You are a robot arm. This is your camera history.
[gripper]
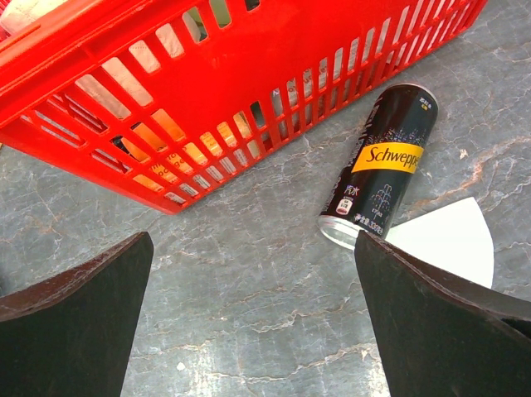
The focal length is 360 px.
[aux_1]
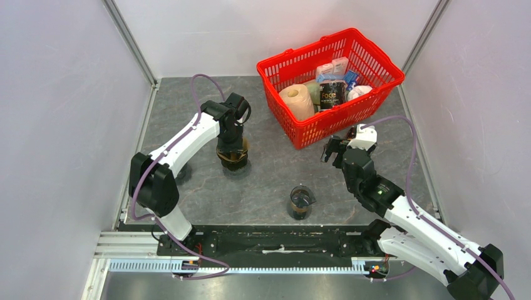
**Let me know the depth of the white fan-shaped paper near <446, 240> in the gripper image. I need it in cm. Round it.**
31

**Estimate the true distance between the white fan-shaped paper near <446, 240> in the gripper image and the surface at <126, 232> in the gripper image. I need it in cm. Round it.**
31

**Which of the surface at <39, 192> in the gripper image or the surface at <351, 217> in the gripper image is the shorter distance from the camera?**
surface at <351, 217> in the gripper image

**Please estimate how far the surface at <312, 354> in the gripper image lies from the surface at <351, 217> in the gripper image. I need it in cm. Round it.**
12

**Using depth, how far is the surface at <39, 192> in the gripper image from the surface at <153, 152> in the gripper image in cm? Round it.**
25

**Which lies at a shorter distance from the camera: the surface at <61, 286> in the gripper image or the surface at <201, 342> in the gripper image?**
surface at <61, 286> in the gripper image

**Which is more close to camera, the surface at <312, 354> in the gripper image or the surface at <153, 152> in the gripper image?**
surface at <153, 152> in the gripper image

